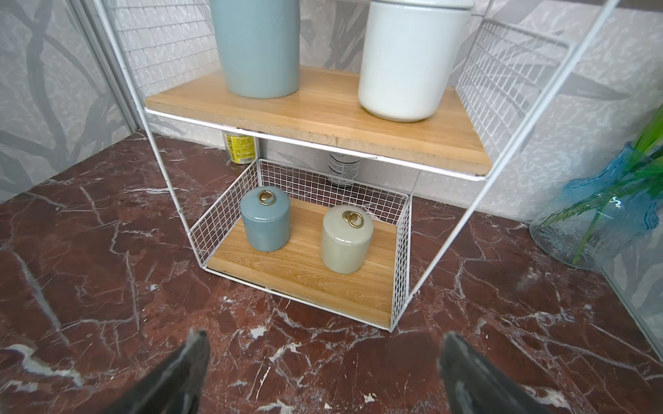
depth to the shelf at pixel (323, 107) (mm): 223
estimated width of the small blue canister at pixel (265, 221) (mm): 71
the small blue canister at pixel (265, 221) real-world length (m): 0.101
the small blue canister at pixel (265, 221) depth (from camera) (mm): 343
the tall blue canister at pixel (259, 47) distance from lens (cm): 20.8
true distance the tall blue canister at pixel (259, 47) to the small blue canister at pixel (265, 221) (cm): 20.5
